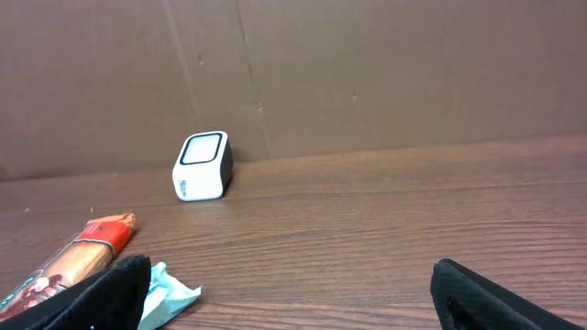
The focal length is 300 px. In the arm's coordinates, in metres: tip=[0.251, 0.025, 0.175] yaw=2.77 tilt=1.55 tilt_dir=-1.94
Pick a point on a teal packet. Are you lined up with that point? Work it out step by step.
Teal packet: pixel (170, 296)
Where the gripper would land if it went straight down: below the image
Gap right in the image ≈ -0.150 m
Gap up in the image ≈ 0.141 m
Image right, in the arm's axes = (cos(yaw), sin(yaw)) = (cos(2.77), sin(2.77)) = (-0.932, 0.363)
Image up, in the arm's axes = (-sin(yaw), cos(yaw)) = (-0.363, -0.932)
Move = gap right * image right + gap up * image up = -0.150 * (-0.932, 0.363) + 0.141 * (-0.363, -0.932) = (0.089, -0.186) m
Target = tip + move = (0.251, 0.025) + (0.089, -0.186) = (0.340, -0.161) m
Length of the move = sqrt(0.089^2 + (-0.186)^2) = 0.206 m
Lined up (within 0.02 m)? 0.206 >= 0.02, so no
